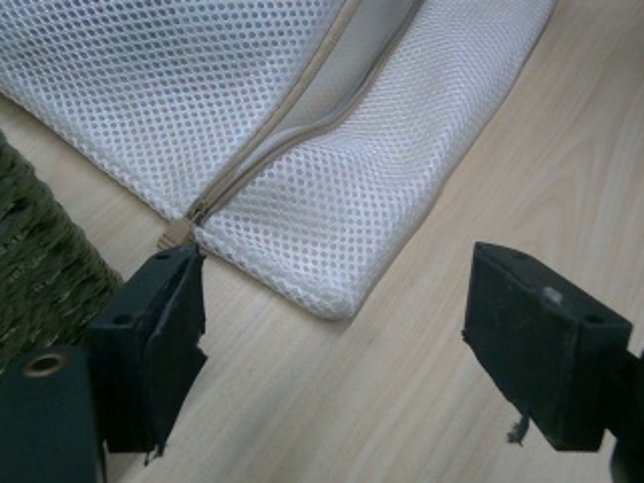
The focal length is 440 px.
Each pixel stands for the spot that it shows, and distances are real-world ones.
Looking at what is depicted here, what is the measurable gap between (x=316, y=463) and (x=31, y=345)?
9.6 centimetres

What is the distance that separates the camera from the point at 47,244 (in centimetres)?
10.3

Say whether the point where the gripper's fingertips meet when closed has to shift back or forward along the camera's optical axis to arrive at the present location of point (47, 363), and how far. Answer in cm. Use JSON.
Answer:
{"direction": "back", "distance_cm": 4.9}

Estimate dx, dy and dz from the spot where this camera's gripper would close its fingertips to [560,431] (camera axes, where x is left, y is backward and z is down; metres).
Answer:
(-0.034, 0.040, 0.024)

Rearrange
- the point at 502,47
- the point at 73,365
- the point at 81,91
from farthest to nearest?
the point at 502,47, the point at 81,91, the point at 73,365

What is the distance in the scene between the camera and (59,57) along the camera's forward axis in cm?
18.9

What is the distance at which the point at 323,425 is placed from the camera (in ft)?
0.496

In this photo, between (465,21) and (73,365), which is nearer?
(73,365)

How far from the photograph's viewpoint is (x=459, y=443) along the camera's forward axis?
153 mm

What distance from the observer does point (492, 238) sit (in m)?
0.196

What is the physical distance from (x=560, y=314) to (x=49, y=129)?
22.5cm

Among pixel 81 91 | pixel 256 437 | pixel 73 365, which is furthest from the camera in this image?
pixel 81 91

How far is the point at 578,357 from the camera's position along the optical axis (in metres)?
0.069

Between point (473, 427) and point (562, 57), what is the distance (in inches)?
8.84

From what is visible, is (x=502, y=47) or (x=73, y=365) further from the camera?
(x=502, y=47)

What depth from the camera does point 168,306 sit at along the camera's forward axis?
0.244 feet

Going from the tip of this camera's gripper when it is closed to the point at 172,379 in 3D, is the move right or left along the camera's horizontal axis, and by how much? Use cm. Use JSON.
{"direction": "left", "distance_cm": 3.1}

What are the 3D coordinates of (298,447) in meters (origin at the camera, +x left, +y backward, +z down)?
(0.008, -0.147, 0.070)

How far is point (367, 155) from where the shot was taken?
201mm

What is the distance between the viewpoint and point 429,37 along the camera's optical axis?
244 millimetres

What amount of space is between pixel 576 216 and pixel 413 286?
9.0cm

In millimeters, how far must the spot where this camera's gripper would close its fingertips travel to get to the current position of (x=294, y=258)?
66

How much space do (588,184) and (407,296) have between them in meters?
0.115

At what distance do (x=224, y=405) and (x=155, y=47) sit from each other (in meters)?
0.154

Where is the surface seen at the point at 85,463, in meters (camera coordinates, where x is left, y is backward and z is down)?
(0.026, -0.047, 0.025)

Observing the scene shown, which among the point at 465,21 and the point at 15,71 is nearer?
the point at 15,71

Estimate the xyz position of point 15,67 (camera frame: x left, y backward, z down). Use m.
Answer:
(0.142, -0.193, -0.081)
